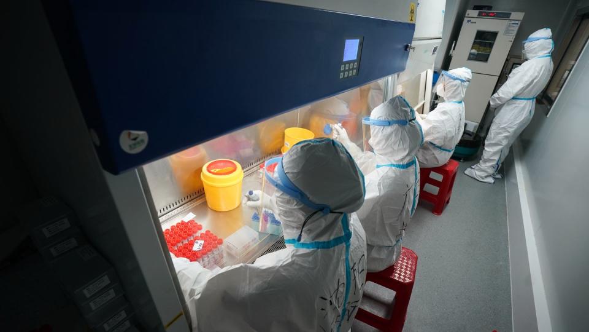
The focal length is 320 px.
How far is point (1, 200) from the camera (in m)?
0.866
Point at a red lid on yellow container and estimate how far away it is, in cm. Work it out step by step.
Pixel: (222, 173)
Edge pixels: (200, 173), (243, 171)
Size in pixels = sqrt((243 - 200)^2 + (173 - 171)^2) = 43 px
True size ≈ 18.0 cm
Depth = focal length * true size / size in pixels = 320 * 18.0 / 43 = 134.0 cm
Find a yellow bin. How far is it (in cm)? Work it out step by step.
Pixel: (222, 184)
Edge pixels: (221, 159), (224, 211)
Size in pixels = sqrt((224 - 221)^2 + (211 - 159)^2) = 52 px
True size ≈ 21.9 cm
Depth = focal length * true size / size in pixels = 320 * 21.9 / 52 = 134.8 cm
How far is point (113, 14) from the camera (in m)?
0.521
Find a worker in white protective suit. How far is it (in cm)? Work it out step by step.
Pixel: (387, 178)
Edge pixels: (382, 269), (392, 98)
Size in pixels = sqrt((392 - 382)^2 + (269 - 98)^2) = 171 px
True size ≈ 85.2 cm
Depth = focal length * true size / size in pixels = 320 * 85.2 / 171 = 159.4 cm
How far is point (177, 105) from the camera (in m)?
0.610
